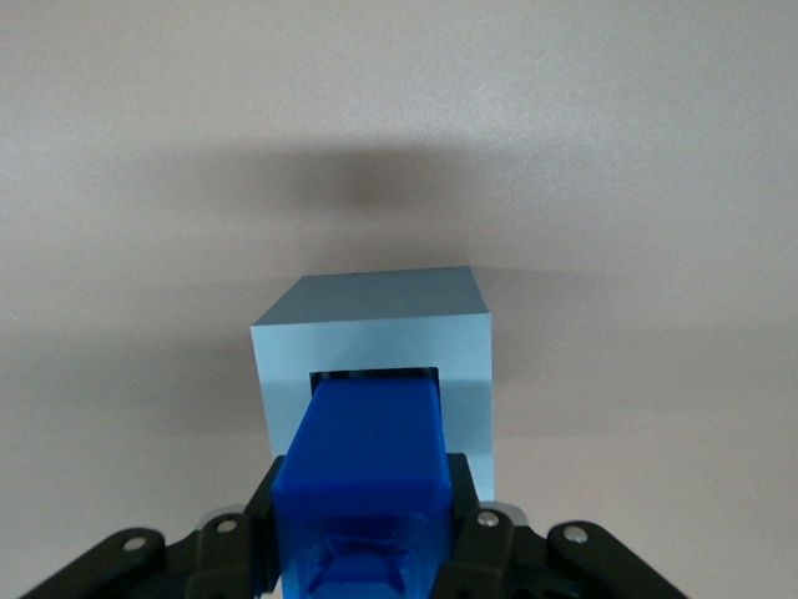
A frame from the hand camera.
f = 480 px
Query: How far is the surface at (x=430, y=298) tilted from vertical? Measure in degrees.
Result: 0 deg
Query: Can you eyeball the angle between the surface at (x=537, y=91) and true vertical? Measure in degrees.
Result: 90 deg
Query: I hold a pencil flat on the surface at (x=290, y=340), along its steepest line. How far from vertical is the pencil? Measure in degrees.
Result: 86 deg
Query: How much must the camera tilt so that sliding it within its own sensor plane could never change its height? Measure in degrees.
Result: 16 deg
